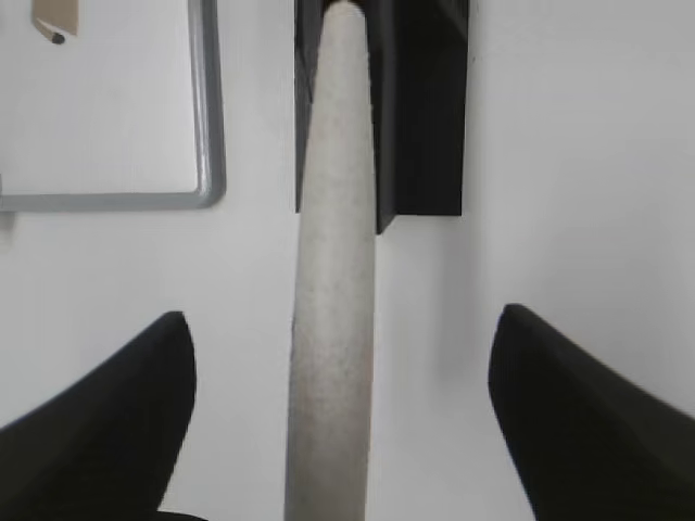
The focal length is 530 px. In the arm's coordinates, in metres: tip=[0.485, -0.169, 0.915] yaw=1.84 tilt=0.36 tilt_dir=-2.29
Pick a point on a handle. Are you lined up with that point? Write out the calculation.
Handle: pixel (330, 271)
Spot straight below the gripper: (344, 352)
Offset right in the picture ~ -0.002 m
Offset up in the picture ~ 0.020 m
Picture right, in the arm's axes = (cos(yaw), sin(yaw)) = (cos(1.84), sin(1.84)) = (-0.266, 0.964)
Picture up, in the arm's axes = (-sin(yaw), cos(yaw)) = (-0.964, -0.266)
Move = offset right * picture right + offset up * picture up = -0.002 * (-0.266, 0.964) + 0.020 * (-0.964, -0.266) = (-0.019, -0.007) m
New position = tip + move = (0.485, -0.169) + (-0.019, -0.007) = (0.466, -0.176) m
Length of the move = sqrt((-0.019)**2 + (-0.007)**2) = 0.02025 m
Lined up (within 0.02 m)? 0.02025 >= 0.02, so no
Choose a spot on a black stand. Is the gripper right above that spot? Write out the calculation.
Black stand: pixel (419, 107)
Spot straight below the gripper: (344, 352)
Offset right in the picture ~ 0.010 m
Offset up in the picture ~ 0.069 m
Picture right, in the arm's axes = (cos(yaw), sin(yaw)) = (cos(1.84), sin(1.84)) = (-0.266, 0.964)
Picture up, in the arm's axes = (-sin(yaw), cos(yaw)) = (-0.964, -0.266)
Move = offset right * picture right + offset up * picture up = 0.010 * (-0.266, 0.964) + 0.069 * (-0.964, -0.266) = (-0.069, -0.009) m
New position = tip + move = (0.485, -0.169) + (-0.069, -0.009) = (0.416, -0.178) m
Length of the move = sqrt((-0.069)**2 + (-0.009)**2) = 0.070 m
Lined up (within 0.02 m)? 0.070 >= 0.02, so no
